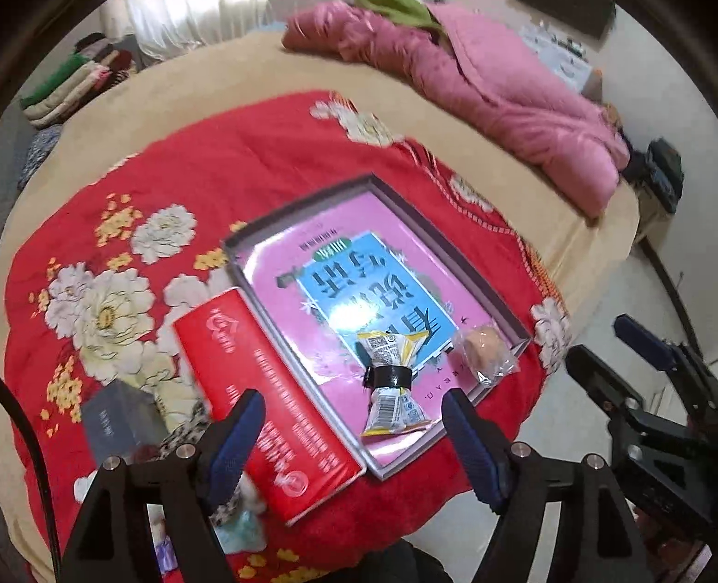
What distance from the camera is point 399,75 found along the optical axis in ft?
2.326

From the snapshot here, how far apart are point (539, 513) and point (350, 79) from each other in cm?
90.2

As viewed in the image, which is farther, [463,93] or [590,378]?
[463,93]

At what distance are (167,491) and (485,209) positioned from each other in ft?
1.535

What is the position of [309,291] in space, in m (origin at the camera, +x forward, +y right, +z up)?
(0.315, -0.055, 0.001)

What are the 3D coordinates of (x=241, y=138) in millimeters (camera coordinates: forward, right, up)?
(441, -215, 289)

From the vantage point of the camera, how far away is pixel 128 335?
263mm

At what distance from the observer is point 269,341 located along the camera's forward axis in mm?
209

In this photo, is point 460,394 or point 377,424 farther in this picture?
point 377,424

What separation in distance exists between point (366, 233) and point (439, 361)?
0.183 m

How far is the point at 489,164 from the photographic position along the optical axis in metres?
0.498

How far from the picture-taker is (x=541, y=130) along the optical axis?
456 mm

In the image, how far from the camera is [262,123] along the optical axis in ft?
1.508

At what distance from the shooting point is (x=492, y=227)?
0.393 metres

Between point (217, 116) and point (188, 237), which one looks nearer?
point (188, 237)

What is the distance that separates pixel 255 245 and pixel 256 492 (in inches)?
10.72

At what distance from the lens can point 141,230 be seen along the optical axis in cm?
33.8

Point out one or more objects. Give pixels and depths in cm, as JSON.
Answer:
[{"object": "red flowered blanket", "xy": [247, 169], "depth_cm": 40.9}, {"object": "snack packet", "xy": [392, 393], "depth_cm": 23.6}, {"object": "shallow tray", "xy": [308, 204], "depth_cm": 35.8}]
